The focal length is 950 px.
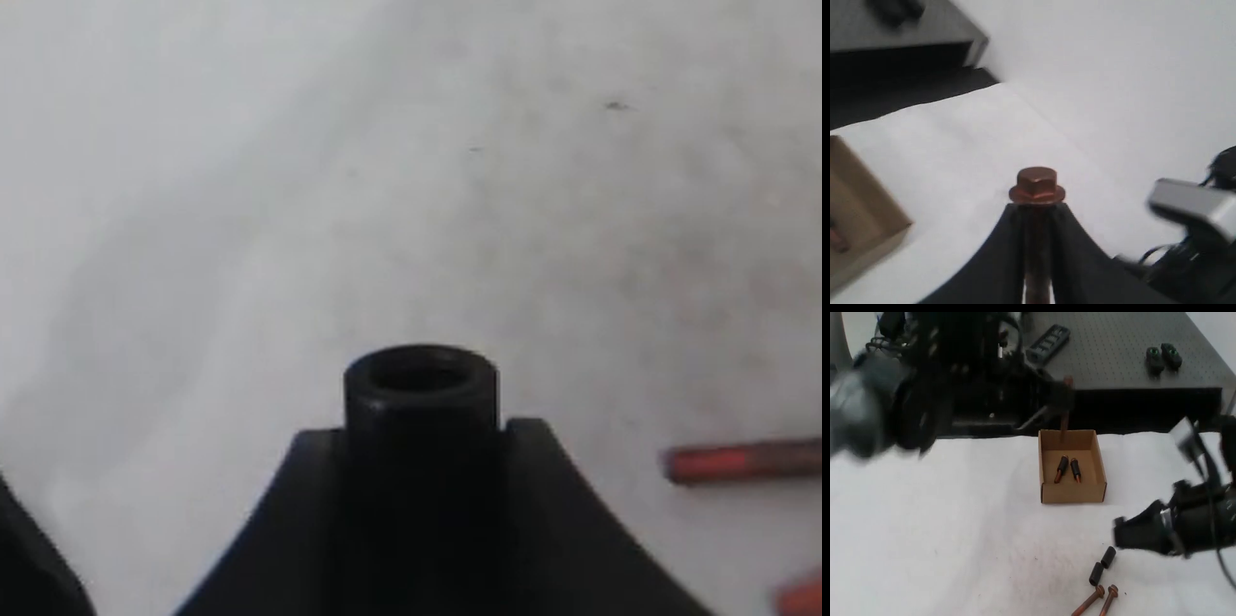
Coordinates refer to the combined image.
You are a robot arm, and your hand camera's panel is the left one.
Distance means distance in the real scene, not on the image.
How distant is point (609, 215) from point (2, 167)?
46.2cm

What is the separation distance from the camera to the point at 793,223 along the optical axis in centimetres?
26.8

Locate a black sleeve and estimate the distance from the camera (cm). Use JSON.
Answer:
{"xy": [421, 502], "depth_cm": 10.8}

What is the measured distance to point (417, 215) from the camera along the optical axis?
0.368 m

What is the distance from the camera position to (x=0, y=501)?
497mm

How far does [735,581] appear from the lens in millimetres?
264

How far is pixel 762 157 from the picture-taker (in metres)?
0.277

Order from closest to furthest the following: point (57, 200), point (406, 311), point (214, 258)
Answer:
1. point (406, 311)
2. point (214, 258)
3. point (57, 200)

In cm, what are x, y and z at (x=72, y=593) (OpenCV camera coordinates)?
(-15.4, 12.9, 45.4)

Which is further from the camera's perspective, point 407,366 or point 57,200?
point 57,200

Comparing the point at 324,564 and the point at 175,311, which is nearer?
the point at 324,564

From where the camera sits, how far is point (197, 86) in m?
0.492

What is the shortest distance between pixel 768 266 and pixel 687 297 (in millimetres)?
26

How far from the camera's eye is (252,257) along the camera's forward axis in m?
0.434

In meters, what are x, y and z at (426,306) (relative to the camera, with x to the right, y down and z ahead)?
(0.005, 0.000, 0.357)

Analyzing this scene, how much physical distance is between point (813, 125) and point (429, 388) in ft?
0.643

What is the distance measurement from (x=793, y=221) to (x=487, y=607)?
0.631 ft

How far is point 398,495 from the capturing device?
4.25 inches
